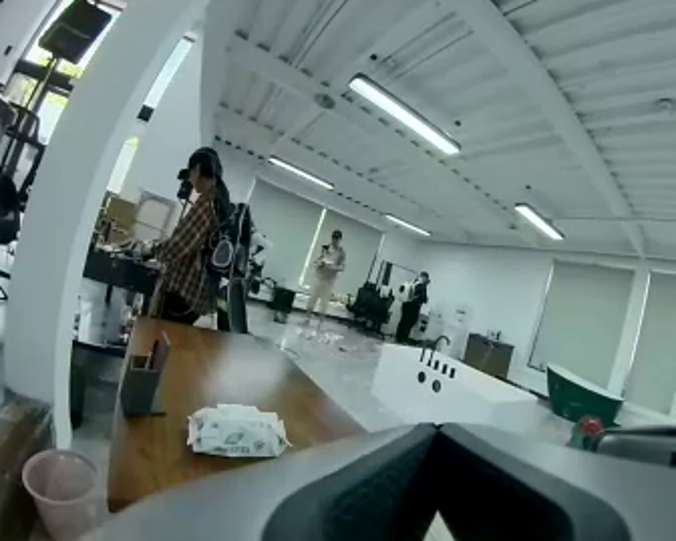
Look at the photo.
Estimate the camera's range to the small pale pack @ (240, 431). Use centimetres. No need to be exact. Tell me briefly.

It's roughly 56 centimetres from the lens.

How far is pixel (431, 397) from where the picture was taken? Use centimetres. No need to be exact. Tell me briefly.

Roughly 237 centimetres.

At what distance from the camera does pixel (421, 11) appear? Use centimetres. No need to be exact. Tell me briefly.

Maybe 147 centimetres.

Pixel (530, 73) is how far from the camera? Use centimetres. No need to be exact. Tell me briefly.

150 centimetres or so.

Taking depth into account, what's the distance between the small pale pack @ (240, 431) and pixel (431, 397)? Use centimetres. No need to be exact. Tell me briefly.

About 219 centimetres, straight-line.

What is the depth value of pixel (393, 413)? Use centimetres. No need to be exact. Tell me briefly.

The camera is 268 centimetres from pixel (393, 413).

From the camera, how far is pixel (457, 306)? Use centimetres. No need to be exact. Tell me briefly.

Roughly 538 centimetres.

Now find how far pixel (457, 306) is from pixel (530, 73). Use centimetres. No need to be exact. Tell me briefly.

My estimate is 450 centimetres.

